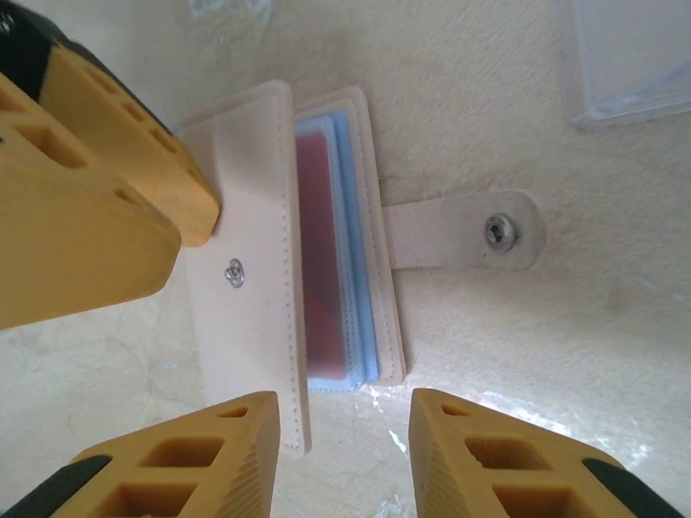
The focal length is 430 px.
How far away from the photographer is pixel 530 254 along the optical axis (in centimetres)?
13.1

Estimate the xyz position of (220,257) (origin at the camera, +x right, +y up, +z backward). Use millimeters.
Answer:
(-39, 0, -135)

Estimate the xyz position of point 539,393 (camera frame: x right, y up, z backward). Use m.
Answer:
(0.063, -0.044, -0.135)

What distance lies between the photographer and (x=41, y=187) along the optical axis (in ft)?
0.21

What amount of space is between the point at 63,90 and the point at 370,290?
112mm

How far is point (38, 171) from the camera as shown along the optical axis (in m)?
0.06

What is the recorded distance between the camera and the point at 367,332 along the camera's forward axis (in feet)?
0.51

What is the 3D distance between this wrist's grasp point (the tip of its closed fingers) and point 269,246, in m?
0.05

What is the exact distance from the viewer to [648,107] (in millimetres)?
114

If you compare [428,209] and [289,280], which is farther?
[428,209]

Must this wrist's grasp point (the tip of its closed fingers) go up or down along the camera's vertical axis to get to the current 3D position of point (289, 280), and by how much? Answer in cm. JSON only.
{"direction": "up", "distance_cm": 2.7}

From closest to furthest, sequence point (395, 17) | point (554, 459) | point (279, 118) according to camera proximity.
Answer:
point (554, 459)
point (279, 118)
point (395, 17)

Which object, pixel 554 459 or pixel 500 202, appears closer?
pixel 554 459

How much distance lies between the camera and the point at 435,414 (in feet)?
0.26

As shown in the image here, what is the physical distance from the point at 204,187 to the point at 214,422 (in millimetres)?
76

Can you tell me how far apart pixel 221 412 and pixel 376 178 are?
96 mm

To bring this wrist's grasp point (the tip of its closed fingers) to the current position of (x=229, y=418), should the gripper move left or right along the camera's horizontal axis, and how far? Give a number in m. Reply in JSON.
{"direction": "left", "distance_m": 0.021}

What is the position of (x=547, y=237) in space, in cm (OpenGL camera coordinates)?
(6.2, 0.6, -12.8)

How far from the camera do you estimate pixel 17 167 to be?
62 millimetres

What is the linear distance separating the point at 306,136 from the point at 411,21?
0.169 feet

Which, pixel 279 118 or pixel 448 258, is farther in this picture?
pixel 448 258

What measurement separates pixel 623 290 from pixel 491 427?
2.99 inches

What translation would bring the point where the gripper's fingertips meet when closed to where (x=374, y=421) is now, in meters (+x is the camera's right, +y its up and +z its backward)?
(0.011, -0.029, -0.067)

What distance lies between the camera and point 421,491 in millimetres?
84

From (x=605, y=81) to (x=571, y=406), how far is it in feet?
0.32

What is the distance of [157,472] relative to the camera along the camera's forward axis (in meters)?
0.06

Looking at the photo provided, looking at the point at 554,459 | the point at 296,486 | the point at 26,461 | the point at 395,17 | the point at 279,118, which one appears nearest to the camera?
the point at 554,459
